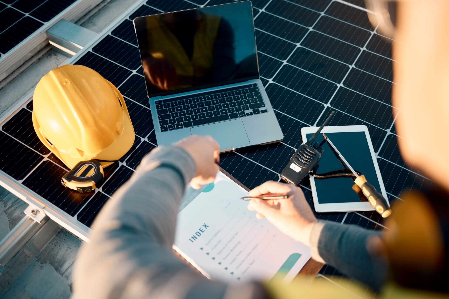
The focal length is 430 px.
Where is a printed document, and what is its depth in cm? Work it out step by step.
Location: (234, 236)
Edge pixels: (180, 207), (297, 273)
Apparent span = √((297 − 180)² + (273 − 207)²) = 134 px
Real span ≈ 27.7 cm
Depth = focal length × real span / apparent span = 430 × 27.7 / 134 = 88.9 cm
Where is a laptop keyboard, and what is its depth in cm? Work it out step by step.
Location: (209, 107)
Edge pixels: (157, 116), (261, 97)
Apparent span = √((261 − 157)² + (116 − 97)²) = 106 px
Real span ≈ 25.8 cm
Depth = focal length × real span / apparent span = 430 × 25.8 / 106 = 104.7 cm
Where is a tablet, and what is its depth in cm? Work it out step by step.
Location: (355, 157)
Edge pixels: (342, 210), (346, 125)
Apparent span = √((346 − 342)² + (210 − 125)²) = 85 px
Real span ≈ 19.7 cm
Depth = focal length × real span / apparent span = 430 × 19.7 / 85 = 99.7 cm
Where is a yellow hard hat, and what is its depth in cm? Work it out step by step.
Location: (81, 116)
Edge pixels: (41, 79), (122, 155)
Apparent span = √((122 − 41)² + (155 − 79)²) = 111 px
Real span ≈ 23.4 cm
Depth = focal length × real span / apparent span = 430 × 23.4 / 111 = 90.6 cm
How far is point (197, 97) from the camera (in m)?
1.046
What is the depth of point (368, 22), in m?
1.281
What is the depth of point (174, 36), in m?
0.993
